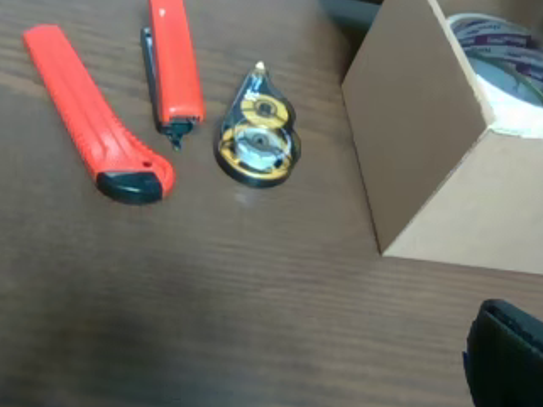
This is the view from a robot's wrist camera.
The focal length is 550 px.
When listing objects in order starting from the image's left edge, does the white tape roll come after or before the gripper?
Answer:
after
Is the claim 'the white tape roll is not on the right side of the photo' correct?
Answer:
no
